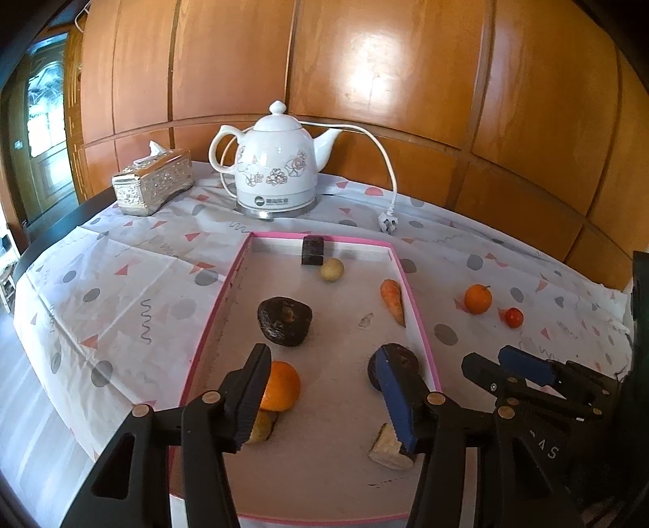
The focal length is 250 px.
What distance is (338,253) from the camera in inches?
12.52

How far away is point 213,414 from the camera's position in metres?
0.07

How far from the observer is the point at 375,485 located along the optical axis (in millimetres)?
127

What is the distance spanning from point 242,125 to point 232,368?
1.767ft

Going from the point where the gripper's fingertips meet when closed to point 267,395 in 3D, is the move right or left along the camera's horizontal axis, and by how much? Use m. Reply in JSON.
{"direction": "left", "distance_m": 0.035}

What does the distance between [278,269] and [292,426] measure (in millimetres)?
180

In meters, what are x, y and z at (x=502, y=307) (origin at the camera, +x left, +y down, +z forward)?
(-0.264, 0.035, 0.293)

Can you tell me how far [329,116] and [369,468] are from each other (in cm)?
54.5

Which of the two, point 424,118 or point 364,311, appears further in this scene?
point 424,118

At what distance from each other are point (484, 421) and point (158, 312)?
0.29 meters

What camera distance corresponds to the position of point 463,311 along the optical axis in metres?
0.27

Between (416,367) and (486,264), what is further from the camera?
(486,264)

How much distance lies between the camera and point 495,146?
1.137 ft

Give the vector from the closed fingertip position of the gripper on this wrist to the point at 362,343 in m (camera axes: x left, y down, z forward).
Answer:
(-0.037, 0.021, 0.093)

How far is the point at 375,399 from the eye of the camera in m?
0.18

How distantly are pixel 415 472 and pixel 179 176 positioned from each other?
61.3cm

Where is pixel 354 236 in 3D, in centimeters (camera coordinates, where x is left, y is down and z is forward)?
(-4.6, -6.5, 34.4)

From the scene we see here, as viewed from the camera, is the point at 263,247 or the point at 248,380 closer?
the point at 248,380

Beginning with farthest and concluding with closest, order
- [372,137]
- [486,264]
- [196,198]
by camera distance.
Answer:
[196,198] → [372,137] → [486,264]

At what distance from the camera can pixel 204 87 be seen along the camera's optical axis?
1.389 feet

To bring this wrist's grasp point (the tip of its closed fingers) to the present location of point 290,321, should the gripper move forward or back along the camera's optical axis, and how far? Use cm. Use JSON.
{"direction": "forward", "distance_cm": 7.5}

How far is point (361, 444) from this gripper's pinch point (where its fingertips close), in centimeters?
9.0

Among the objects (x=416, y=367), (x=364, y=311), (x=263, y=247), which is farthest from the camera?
(x=263, y=247)

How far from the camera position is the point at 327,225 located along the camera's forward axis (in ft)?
1.18

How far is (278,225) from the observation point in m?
0.37

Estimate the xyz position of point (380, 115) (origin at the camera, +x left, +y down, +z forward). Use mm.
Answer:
(-113, -322, 393)

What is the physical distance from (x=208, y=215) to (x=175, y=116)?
421 mm
